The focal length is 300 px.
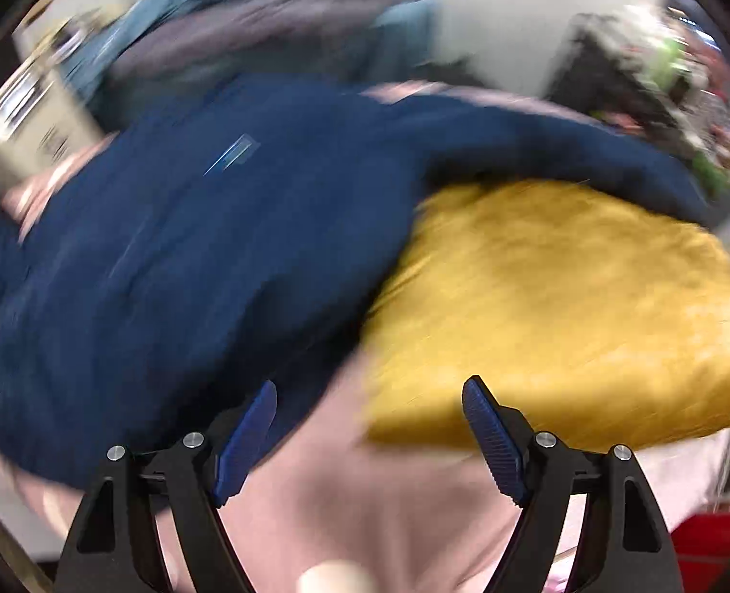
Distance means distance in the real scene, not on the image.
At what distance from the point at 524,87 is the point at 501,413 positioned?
4.449 ft

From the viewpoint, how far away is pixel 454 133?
0.20m

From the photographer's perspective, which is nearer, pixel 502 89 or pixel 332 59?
pixel 332 59

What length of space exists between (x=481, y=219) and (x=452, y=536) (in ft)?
0.86

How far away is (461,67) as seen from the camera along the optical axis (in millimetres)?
948

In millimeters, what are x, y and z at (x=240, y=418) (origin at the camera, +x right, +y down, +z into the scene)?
(-40, 39, 83)

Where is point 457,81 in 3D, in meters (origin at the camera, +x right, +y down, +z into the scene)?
(0.313, -0.738, 0.783)

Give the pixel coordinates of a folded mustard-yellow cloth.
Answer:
[561,302]

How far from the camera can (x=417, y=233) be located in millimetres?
204

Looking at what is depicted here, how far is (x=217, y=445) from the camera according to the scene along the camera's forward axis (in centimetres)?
7.0

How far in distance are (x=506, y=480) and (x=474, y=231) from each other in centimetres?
17.3

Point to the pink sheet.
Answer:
(368, 518)

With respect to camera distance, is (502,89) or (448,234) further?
(502,89)

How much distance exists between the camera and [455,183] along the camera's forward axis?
0.732ft

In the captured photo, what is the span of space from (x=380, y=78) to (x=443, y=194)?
26.97 inches

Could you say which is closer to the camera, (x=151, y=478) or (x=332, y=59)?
(x=151, y=478)

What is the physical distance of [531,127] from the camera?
0.19 m

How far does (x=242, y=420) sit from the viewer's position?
0.08 m

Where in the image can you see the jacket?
(175, 239)

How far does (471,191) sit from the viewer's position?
221 millimetres
